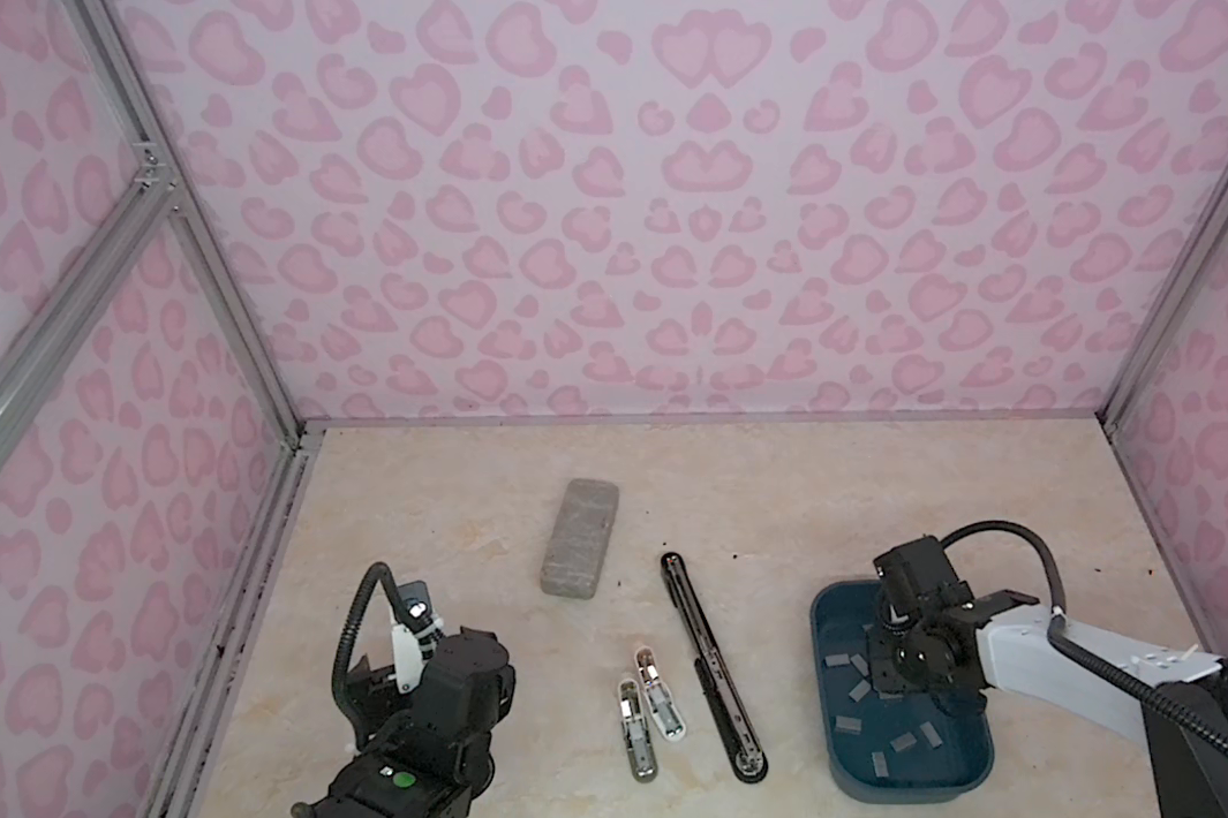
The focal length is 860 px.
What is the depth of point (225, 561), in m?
1.121
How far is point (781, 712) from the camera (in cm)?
95.2
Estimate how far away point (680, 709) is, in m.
0.946
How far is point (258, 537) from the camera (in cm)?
116.8
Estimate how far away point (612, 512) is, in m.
1.107
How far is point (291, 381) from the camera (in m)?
1.216
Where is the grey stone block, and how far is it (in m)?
(577, 552), 1.051 m
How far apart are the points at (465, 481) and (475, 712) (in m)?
0.573
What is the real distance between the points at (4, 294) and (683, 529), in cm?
73.4
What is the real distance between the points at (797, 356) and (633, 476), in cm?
28.1
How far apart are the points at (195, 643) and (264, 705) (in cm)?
16.4
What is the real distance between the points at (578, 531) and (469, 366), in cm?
30.3
